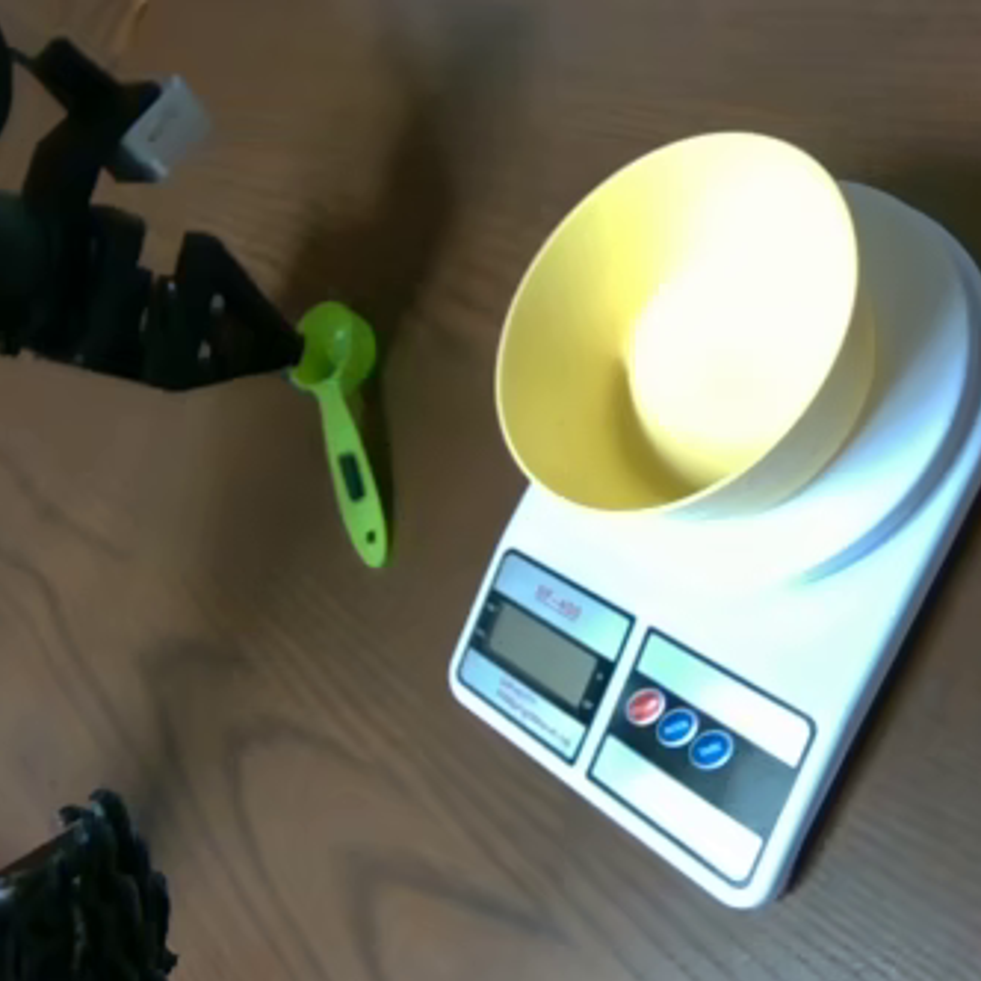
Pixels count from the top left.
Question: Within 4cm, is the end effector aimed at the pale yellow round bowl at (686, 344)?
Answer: Yes.

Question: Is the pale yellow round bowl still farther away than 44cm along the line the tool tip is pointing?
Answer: No.

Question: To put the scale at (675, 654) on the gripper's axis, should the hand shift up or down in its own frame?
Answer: down

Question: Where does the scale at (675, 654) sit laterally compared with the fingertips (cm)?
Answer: right 2.2

